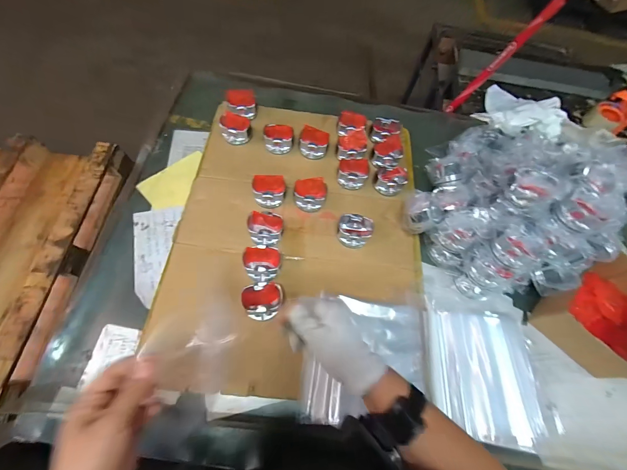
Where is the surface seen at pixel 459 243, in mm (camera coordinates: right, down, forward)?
(278, 17, 525)

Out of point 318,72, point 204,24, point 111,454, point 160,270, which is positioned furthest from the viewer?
point 318,72

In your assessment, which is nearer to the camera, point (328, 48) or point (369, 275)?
point (369, 275)

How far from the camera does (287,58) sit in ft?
6.634

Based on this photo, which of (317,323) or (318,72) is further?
(318,72)

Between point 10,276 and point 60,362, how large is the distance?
1.045 meters

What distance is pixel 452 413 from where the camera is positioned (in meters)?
0.460

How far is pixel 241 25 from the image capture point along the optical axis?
186.2 cm

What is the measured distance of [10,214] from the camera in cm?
116.3

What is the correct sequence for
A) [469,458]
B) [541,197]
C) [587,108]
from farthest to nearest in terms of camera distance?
[587,108], [541,197], [469,458]

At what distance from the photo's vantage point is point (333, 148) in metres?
0.677

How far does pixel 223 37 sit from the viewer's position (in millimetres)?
1871

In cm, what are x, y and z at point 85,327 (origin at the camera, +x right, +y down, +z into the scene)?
(-38.6, 15.7, 46.9)

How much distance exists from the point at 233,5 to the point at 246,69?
36.3 cm

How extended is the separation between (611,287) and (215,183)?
2.803 feet

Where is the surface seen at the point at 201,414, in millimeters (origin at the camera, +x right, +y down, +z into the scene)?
(-177, 283, 436)

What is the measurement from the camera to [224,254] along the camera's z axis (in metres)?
0.544

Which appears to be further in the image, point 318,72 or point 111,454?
point 318,72

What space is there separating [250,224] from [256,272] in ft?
0.326

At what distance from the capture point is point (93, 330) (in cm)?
47.2

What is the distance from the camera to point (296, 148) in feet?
2.230

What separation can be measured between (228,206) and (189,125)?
264 millimetres

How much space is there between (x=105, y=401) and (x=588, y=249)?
73.3 centimetres
